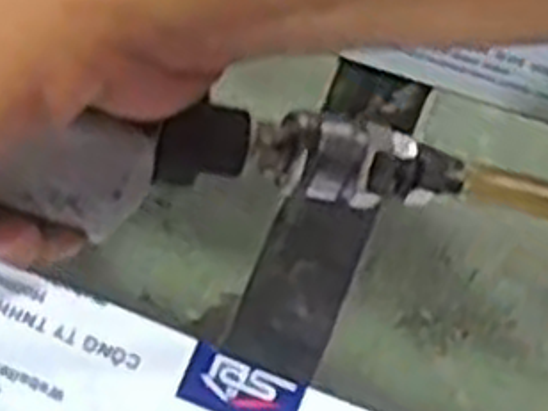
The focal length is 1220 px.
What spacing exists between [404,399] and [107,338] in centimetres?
97.2

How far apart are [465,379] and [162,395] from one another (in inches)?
39.59

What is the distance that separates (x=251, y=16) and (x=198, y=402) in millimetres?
215

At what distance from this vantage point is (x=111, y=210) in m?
0.328

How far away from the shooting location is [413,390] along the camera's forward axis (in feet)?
4.576

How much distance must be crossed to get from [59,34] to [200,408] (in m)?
0.217

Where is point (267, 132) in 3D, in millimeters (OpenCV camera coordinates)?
(-2, -19, 330)

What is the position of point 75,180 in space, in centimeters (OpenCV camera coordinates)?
(-5.2, -0.7, 32.0)

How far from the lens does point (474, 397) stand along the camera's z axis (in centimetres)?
140.2

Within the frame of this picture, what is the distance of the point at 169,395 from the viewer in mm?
443

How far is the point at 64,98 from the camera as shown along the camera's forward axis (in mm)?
265

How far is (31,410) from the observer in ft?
1.437

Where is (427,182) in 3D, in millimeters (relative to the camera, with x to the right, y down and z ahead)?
(42, -6, 341)

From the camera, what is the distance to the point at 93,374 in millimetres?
445

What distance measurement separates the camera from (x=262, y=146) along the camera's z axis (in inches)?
12.98

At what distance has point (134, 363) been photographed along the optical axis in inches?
17.61

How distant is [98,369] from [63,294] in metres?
0.032
